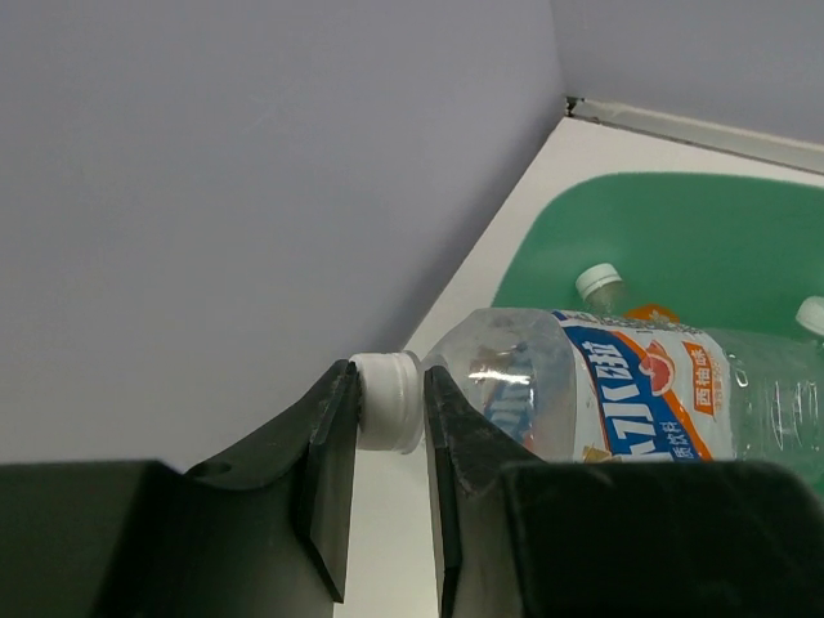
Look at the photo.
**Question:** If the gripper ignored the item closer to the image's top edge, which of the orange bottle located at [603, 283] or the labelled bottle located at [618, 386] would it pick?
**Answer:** the labelled bottle

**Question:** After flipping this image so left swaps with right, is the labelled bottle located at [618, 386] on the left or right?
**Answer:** left

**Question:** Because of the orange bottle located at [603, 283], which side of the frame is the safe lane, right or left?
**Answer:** left

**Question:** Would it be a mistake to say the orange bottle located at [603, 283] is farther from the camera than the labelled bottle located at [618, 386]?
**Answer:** no

